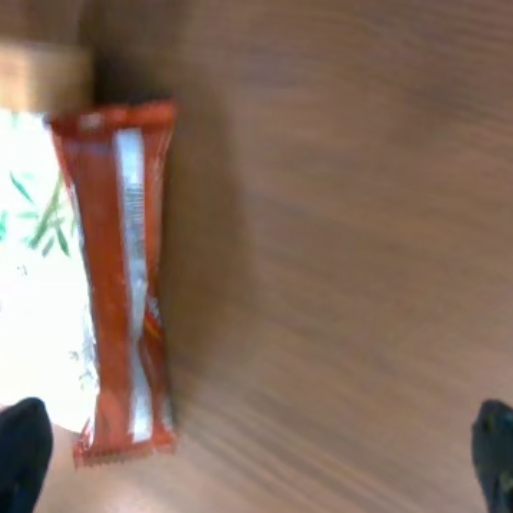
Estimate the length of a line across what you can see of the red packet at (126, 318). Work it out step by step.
Actual size ≈ 16.9 cm
Edge pixels: (111, 106), (136, 455)
Size in pixels = √((136 − 111)² + (455 − 106)²) = 350 px
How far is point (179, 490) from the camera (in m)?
0.26
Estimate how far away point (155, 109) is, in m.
0.20
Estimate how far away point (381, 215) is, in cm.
17.4
